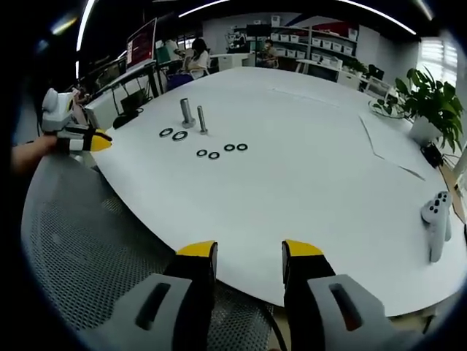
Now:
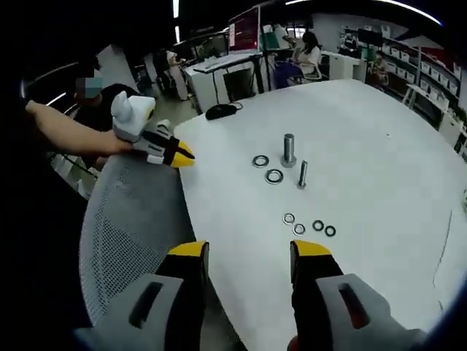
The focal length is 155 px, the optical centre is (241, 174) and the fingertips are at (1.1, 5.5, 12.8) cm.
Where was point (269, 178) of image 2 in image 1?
[175, 138]
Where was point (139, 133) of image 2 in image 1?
[62, 121]
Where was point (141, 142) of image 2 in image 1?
[64, 132]
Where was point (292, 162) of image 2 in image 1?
[192, 122]
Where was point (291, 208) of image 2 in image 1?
[201, 147]
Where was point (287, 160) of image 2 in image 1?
[188, 122]
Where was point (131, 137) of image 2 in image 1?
[56, 126]
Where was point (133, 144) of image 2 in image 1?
[57, 133]
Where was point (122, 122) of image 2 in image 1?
[50, 112]
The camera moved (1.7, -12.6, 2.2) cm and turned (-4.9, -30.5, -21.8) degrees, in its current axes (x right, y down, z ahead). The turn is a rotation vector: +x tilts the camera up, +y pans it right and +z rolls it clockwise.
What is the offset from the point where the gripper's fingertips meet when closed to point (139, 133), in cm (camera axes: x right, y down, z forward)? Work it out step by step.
Match in image 1: (62, 121)
Lens distortion: too large to triangulate
Depth ~ 20.5 cm
Right of the camera ~ -16.7 cm
Down from the camera ~ -6.7 cm
Offset = (right, down, depth) - fingertips = (-16.7, -6.7, 20.5) - (1.1, 5.5, 12.8) = (-17.8, -12.2, 7.7) cm
Between the fingers? no
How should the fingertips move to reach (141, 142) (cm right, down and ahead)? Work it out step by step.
Match in image 1: (64, 132)
Lens distortion: too large to triangulate
Depth ~ 22.5 cm
Right of the camera ~ -17.5 cm
Down from the camera ~ -5.5 cm
Offset = (right, down, depth) - fingertips = (-17.5, -5.5, 22.5) - (1.1, 5.5, 12.8) = (-18.6, -11.0, 9.7) cm
Between the fingers? no
